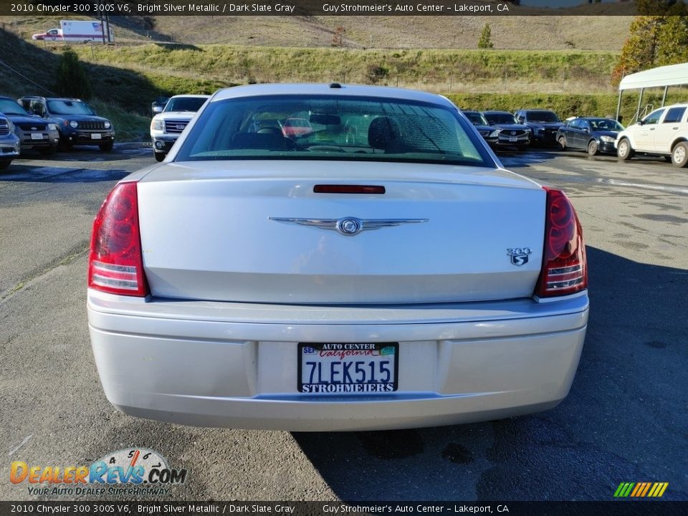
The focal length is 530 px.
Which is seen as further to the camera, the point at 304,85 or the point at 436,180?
the point at 304,85

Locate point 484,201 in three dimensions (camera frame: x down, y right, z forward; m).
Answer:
(-0.21, 0.53, 2.00)

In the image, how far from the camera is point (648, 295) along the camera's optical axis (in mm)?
4496

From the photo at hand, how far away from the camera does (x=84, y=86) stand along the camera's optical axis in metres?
28.2

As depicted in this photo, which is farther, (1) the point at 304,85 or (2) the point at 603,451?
(1) the point at 304,85

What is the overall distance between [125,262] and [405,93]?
2.07 m

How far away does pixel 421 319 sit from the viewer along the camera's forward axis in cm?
190

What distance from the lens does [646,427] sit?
262 cm

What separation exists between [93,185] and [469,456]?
9154 millimetres

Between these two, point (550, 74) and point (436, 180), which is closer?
point (436, 180)

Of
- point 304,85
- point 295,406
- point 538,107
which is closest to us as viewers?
point 295,406

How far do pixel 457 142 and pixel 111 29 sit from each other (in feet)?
244

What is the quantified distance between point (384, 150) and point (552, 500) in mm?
1733

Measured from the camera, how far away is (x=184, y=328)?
6.08 feet

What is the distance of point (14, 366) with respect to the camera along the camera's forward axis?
3080mm

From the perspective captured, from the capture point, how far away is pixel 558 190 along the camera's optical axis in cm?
219

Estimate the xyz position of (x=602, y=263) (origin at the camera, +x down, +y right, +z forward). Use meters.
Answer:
(0.05, 2.62, 5.39)

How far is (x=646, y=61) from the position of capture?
1506 inches

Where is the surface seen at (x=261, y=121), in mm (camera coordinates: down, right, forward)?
(-726, -436, 2828)

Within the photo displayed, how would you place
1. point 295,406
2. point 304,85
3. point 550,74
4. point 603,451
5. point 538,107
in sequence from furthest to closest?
point 550,74 → point 538,107 → point 304,85 → point 603,451 → point 295,406

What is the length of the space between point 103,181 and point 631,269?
9.13 meters

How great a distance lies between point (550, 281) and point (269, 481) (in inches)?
55.2

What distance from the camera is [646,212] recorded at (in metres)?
8.09
